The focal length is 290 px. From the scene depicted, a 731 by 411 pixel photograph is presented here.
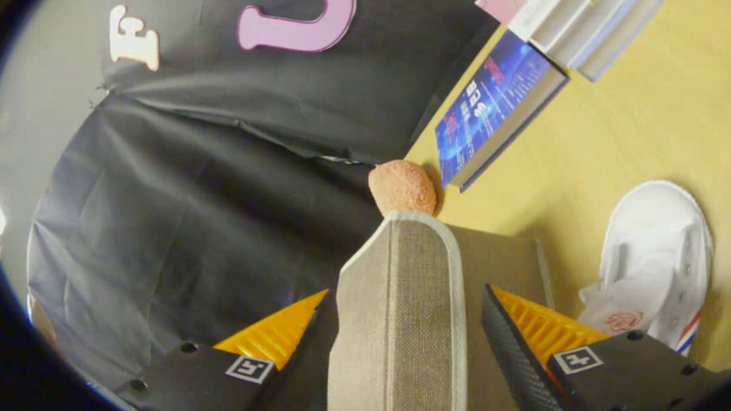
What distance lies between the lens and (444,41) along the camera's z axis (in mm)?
570

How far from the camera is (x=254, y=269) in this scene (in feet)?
2.368

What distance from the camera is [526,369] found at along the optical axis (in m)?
0.068

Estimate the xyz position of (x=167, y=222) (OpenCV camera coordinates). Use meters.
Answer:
(-0.588, 0.070, 0.697)

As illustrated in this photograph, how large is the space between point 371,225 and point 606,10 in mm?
813

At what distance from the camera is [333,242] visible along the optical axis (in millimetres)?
817

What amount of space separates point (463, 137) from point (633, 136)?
0.270 metres

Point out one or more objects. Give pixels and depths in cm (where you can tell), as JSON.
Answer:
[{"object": "storage box lid", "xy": [400, 347]}, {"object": "blue book", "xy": [496, 107], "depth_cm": 34.2}, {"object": "yellow table", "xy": [631, 120], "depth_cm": 16.4}]

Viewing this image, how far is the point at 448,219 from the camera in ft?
1.593

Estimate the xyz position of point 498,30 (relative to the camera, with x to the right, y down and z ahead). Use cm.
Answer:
(26.1, -41.5, 43.7)

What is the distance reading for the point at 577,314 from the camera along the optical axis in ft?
0.648

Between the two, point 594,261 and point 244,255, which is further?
point 244,255

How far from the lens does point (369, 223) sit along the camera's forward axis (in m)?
0.868

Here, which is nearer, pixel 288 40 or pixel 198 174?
pixel 288 40

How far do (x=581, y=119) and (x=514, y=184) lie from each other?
0.133 m

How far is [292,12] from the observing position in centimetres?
53.7

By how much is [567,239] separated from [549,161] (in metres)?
0.106

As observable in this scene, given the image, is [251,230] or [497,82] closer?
[497,82]
